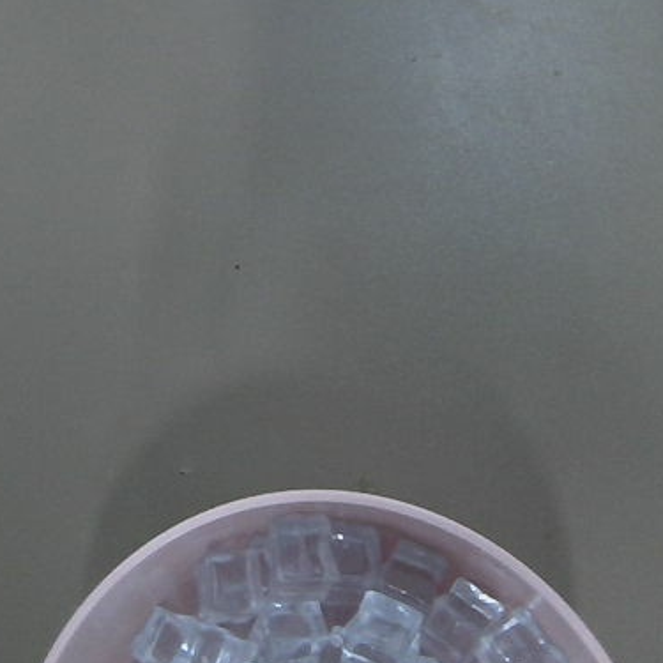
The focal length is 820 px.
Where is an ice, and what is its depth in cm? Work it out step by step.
Pixel: (460, 614)
Opposite edges: (432, 655), (482, 591)
Size in pixels = √((482 - 432)² + (655 - 591)²) = 81 px
Real size ≈ 2.9 cm
Distance = focal length × real size / size in pixels = 820 × 2.9 / 81 = 29.4 cm
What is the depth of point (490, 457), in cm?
34.9
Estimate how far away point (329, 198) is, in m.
0.383
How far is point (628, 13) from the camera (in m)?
0.383
